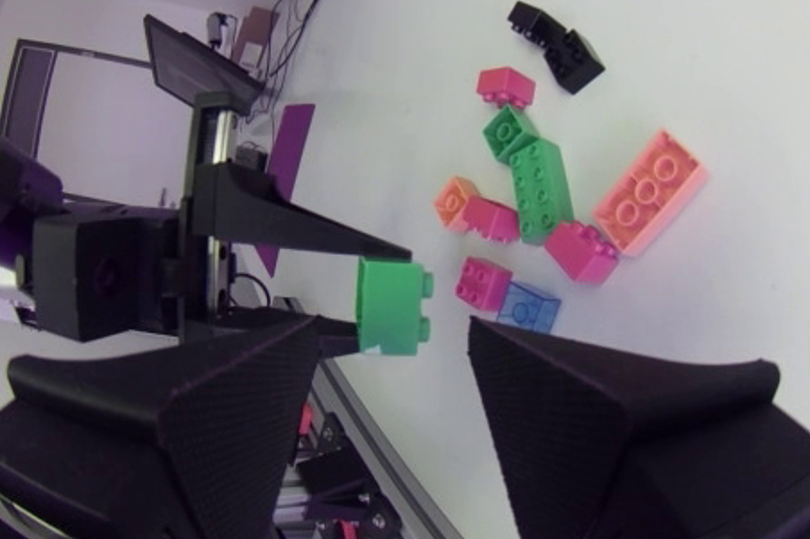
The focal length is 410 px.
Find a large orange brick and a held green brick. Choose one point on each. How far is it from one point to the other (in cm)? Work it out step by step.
Large orange brick: at (651, 190), depth ≈ 18.3 cm
Held green brick: at (393, 307), depth ≈ 14.7 cm
Offset in the image plane ≈ 14.1 cm
Depth offset = 18.3 − 14.7 = 3.6 cm
Straight-line distance = √(offset in the image plane² + depth offset²) = √(14.1² + 3.6²) = 14.6 cm
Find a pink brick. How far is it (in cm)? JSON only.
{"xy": [504, 88], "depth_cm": 27.1}
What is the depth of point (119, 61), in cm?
198.4
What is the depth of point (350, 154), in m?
0.553
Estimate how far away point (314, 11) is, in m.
0.927
